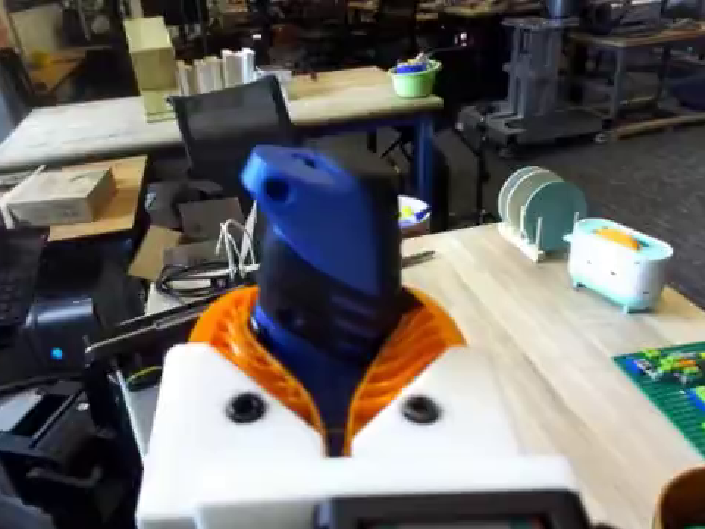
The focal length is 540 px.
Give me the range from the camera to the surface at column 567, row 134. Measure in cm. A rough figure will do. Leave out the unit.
370
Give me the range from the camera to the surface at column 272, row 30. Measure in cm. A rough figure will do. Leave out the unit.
434
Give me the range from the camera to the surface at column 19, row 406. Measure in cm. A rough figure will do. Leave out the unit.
37
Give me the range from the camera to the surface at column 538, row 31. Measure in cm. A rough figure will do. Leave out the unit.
360
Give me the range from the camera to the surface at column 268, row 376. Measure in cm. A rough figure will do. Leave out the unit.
13
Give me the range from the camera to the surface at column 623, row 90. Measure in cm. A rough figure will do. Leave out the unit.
398
